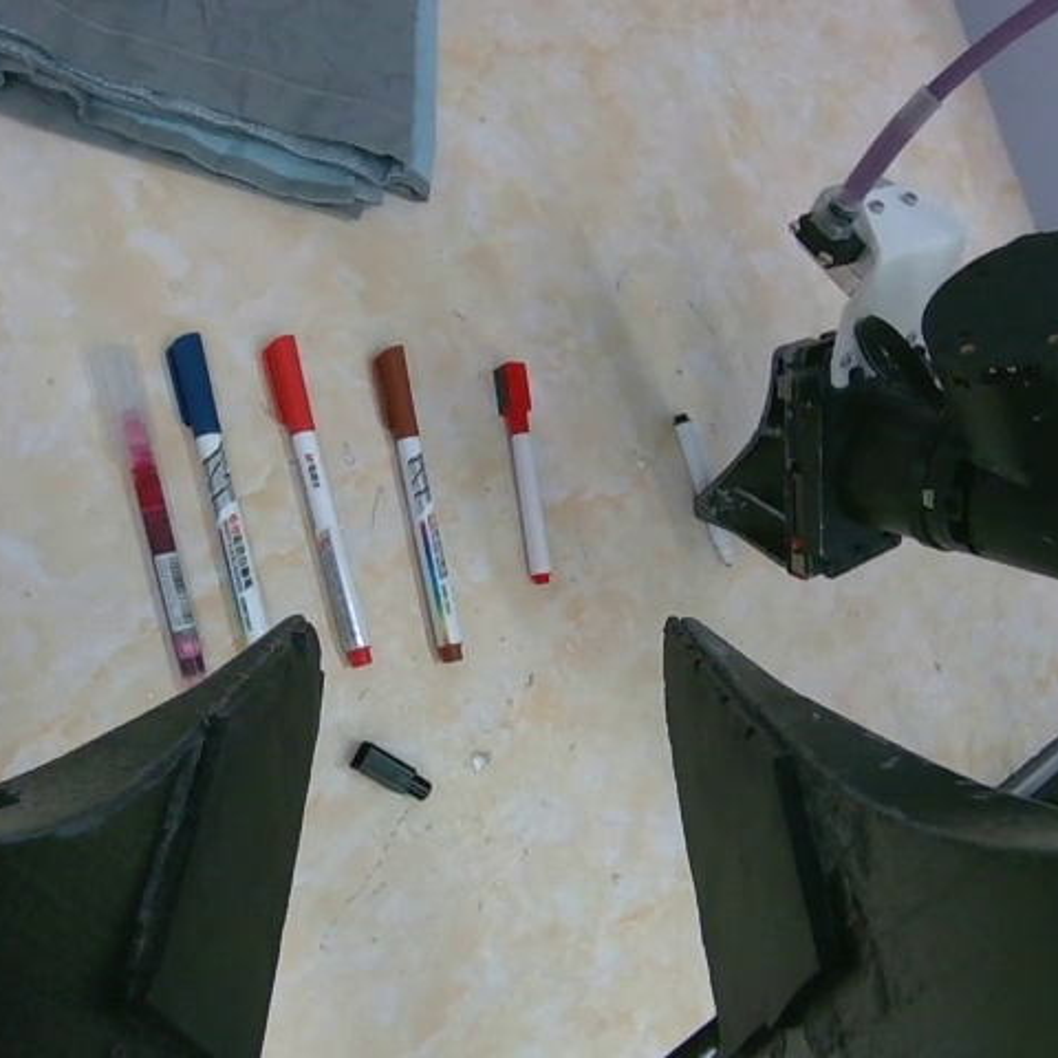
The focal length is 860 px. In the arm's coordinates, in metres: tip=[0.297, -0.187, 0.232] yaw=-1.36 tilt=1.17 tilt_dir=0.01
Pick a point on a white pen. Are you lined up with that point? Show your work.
White pen: at (186, 362)
Where the gripper would land, going straight down: (264, 701)
Offset right in the image ≈ -0.043 m
Offset up in the image ≈ 0.129 m
Image right, in the arm's axes = (cos(yaw), sin(yaw)) = (cos(-1.36), sin(-1.36)) = (0.209, -0.978)
Image up, in the arm's axes = (-sin(yaw), cos(yaw)) = (0.978, 0.209)
Move = offset right × image right + offset up × image up = -0.043 × (0.209, -0.978) + 0.129 × (0.978, 0.209) = (0.117, 0.069) m
New position = tip + move = (0.297, -0.187) + (0.117, 0.069) = (0.414, -0.118) m
Length of the move = √(0.117² + 0.069²) = 0.136 m
Lined up (within 0.02 m)? 0.136 ≥ 0.02, so no
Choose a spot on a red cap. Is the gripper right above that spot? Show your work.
Red cap: at (285, 364)
Where the gripper would land, going straight down: (264, 701)
Offset right in the image ≈ -0.005 m (as if seen from straight overhead; perspective puts the point's pixel right of the landing spot)
Offset up in the image ≈ 0.136 m
Image right, in the arm's axes = (cos(yaw), sin(yaw)) = (cos(-1.36), sin(-1.36)) = (0.209, -0.978)
Image up, in the arm's axes = (-sin(yaw), cos(yaw)) = (0.978, 0.209)
Move = offset right × image right + offset up × image up = -0.005 × (0.209, -0.978) + 0.136 × (0.978, 0.209) = (0.132, 0.033) m
New position = tip + move = (0.297, -0.187) + (0.132, 0.033) = (0.429, -0.154) m
Length of the move = √(0.132² + 0.033²) = 0.136 m
Lined up (within 0.02 m)? 0.136 ≥ 0.02, so no
